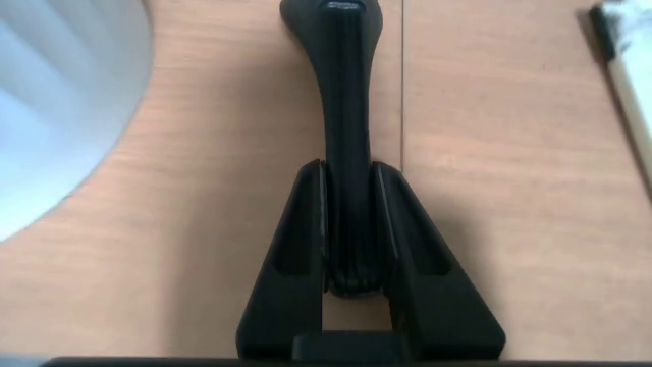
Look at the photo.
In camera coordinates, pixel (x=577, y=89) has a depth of 14.6 cm.
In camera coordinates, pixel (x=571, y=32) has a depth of 15.2 cm.
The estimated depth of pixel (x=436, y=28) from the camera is 15.1 cm.
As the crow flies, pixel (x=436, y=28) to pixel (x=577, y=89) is 6.8 cm.
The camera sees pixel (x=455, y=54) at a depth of 14.8 cm.
